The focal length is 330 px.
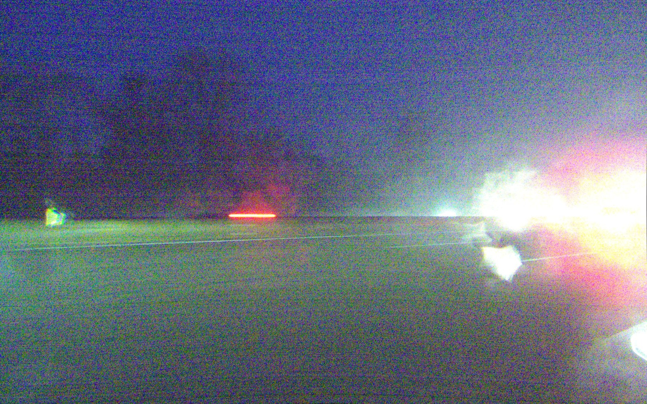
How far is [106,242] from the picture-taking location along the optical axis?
1107 centimetres

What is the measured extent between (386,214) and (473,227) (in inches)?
220

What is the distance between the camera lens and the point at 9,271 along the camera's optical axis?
6.64 m

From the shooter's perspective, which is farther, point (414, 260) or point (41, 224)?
point (41, 224)

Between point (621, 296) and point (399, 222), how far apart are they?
513 inches

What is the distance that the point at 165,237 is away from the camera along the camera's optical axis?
1241 centimetres

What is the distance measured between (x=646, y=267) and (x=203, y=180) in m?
66.5

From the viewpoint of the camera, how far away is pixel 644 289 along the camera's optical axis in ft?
20.2

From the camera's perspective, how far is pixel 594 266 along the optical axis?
8311mm

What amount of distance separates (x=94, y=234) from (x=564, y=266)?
561 inches

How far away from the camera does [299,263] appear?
26.6 feet

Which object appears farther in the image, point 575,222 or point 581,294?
point 575,222

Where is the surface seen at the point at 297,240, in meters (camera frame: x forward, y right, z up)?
(12.90, -1.13, -1.33)

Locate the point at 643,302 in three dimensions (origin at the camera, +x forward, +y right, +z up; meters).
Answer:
(5.26, 5.03, -1.50)

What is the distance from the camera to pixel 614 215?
1622 centimetres

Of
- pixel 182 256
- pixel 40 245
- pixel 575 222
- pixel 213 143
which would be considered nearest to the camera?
pixel 182 256

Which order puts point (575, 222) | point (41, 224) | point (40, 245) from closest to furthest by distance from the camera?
point (40, 245) → point (41, 224) → point (575, 222)

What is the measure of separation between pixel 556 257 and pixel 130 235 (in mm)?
13904

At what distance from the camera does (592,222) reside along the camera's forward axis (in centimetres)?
1678

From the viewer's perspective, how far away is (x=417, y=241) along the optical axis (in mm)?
12788

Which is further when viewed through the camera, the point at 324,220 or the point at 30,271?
the point at 324,220

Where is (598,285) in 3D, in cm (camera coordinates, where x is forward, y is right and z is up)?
(627, 516, -148)

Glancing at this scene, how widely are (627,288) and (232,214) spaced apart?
48.8 feet
